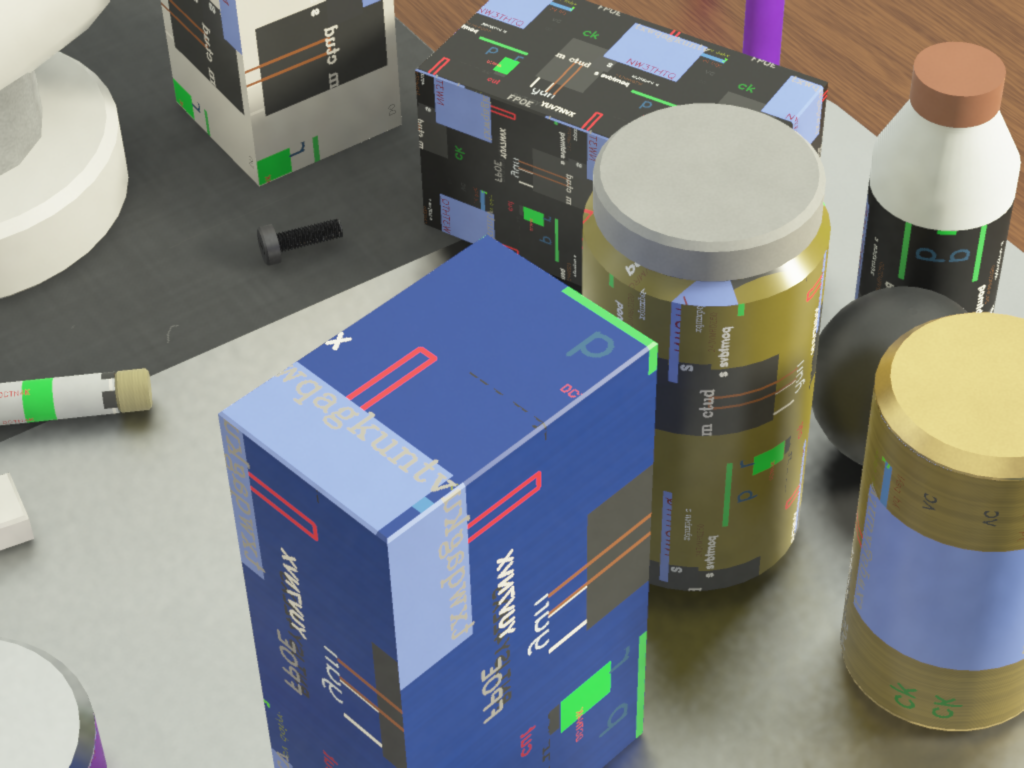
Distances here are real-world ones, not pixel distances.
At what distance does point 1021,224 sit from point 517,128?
1089mm

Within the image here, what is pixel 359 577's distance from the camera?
541mm

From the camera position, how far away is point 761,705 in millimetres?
691

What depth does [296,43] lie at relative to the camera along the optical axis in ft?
2.773

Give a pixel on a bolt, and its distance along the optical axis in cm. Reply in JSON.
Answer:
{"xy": [294, 238], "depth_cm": 84.1}

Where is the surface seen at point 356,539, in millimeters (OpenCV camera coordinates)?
(-37, 37, 531)

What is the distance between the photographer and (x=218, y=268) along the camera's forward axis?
2.770 feet

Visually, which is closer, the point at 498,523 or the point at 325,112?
the point at 498,523

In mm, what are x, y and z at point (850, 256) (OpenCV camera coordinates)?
(129, -49, 842)

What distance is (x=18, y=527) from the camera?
0.739 metres

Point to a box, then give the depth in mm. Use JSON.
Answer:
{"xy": [452, 528], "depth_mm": 538}

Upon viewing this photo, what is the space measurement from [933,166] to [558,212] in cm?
14.8

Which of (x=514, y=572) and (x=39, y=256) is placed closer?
(x=514, y=572)

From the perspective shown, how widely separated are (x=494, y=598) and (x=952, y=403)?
5.62 inches

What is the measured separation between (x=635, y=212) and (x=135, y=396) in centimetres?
23.2

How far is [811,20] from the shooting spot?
201.1cm

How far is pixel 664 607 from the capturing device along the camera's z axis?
0.720m

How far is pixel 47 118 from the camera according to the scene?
2.808ft

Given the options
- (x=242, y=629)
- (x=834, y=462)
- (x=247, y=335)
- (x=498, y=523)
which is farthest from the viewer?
(x=247, y=335)
